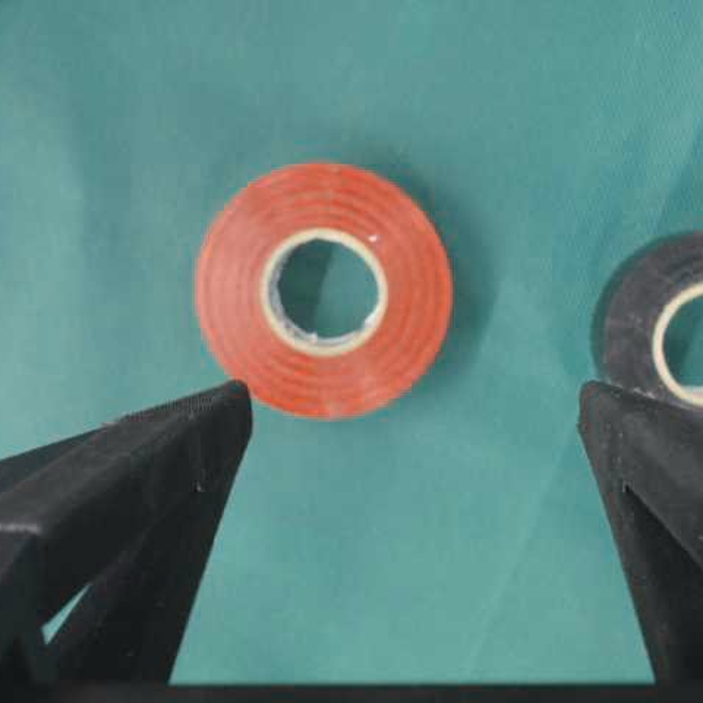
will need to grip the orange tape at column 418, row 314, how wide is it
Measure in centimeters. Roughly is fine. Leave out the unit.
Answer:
7
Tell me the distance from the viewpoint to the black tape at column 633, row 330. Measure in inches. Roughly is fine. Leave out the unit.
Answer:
11
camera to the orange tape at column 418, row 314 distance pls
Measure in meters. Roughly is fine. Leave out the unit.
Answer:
0.27
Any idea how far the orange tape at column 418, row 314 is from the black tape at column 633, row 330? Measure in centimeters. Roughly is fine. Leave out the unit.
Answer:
6
